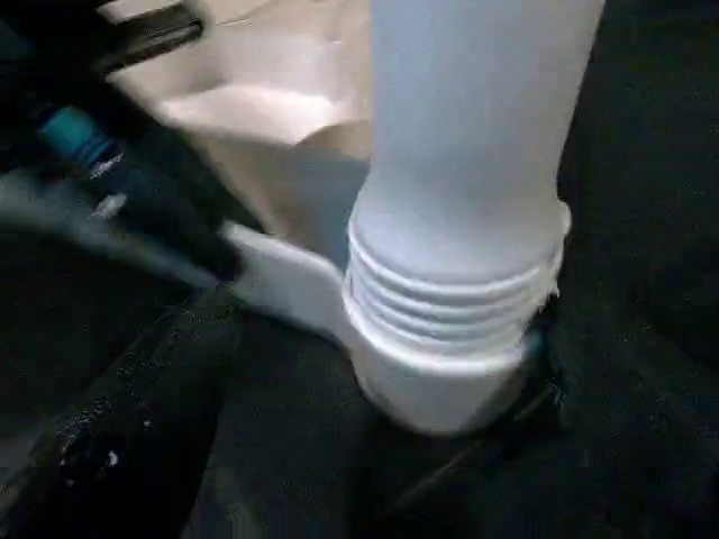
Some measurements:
- the black sheet located at (225,450) range from camera: 14 cm.
- the spot at (682,307) range from camera: 17 cm.
- the spot at (326,377) range from camera: 16 cm.
- the spot at (284,346) range from camera: 17 cm.
- the spot at (234,414) range from camera: 15 cm.
- the spot at (63,389) range from camera: 16 cm.
- the spot at (338,395) z distance from camera: 16 cm.
- the spot at (260,320) camera range: 18 cm.
